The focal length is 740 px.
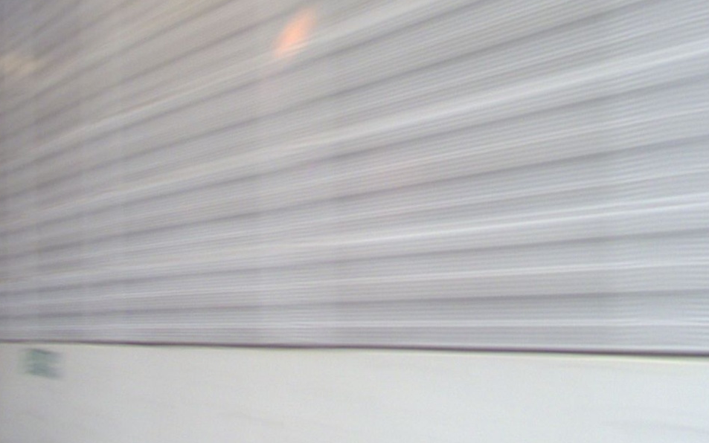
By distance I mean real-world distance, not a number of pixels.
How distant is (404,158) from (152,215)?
2046 mm

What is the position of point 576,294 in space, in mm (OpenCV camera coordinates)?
(830, 266, 2733)

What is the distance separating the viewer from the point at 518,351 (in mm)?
2887

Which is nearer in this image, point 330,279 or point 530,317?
point 530,317

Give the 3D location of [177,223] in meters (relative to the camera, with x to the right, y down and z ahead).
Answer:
(-1.08, 0.02, 4.57)

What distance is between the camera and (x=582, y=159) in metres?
2.78

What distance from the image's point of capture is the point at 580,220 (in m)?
2.75

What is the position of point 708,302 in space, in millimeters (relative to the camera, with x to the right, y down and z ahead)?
(1179, 264, 2427)

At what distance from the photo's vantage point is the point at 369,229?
348 centimetres

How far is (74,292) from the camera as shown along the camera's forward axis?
5.49 meters

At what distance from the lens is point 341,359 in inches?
139

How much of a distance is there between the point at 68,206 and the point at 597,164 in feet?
13.6

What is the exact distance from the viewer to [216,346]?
422cm

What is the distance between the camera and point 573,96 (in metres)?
2.83

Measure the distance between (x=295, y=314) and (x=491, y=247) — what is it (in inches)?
47.9

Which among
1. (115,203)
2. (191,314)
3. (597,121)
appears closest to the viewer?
(597,121)

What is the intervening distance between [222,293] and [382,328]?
1.25 meters

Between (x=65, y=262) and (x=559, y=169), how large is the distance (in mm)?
4046

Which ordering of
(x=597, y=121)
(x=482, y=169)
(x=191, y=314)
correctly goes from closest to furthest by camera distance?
(x=597, y=121) < (x=482, y=169) < (x=191, y=314)

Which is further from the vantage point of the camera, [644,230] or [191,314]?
[191,314]

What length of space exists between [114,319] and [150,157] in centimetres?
113

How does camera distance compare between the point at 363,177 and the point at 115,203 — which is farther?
the point at 115,203

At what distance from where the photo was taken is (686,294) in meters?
2.47
